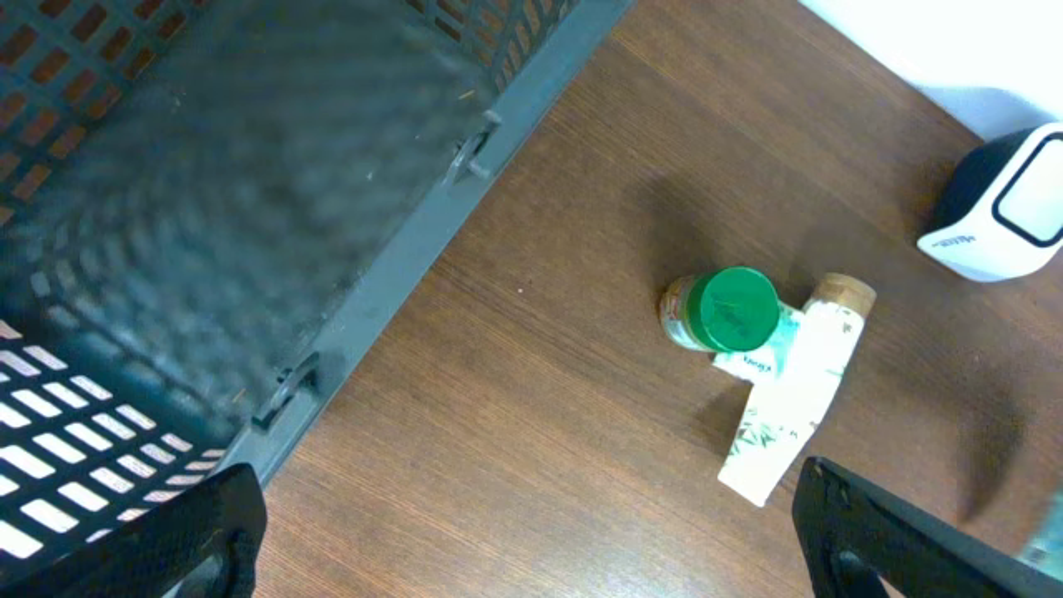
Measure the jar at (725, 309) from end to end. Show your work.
Real size ≈ 9.5 cm
Endpoints: (660, 309), (779, 309)
Size in pixels = 779 - 660 = 119 px
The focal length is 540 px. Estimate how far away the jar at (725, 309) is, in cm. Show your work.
Distance = focal length * real size / size in pixels = 540 * 9.5 / 119 = 43.1 cm
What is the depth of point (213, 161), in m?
0.433
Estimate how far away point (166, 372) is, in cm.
41.9
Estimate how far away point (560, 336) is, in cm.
47.1
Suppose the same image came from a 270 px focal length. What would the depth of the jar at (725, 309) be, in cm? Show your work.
Distance = focal length * real size / size in pixels = 270 * 9.5 / 119 = 21.6 cm
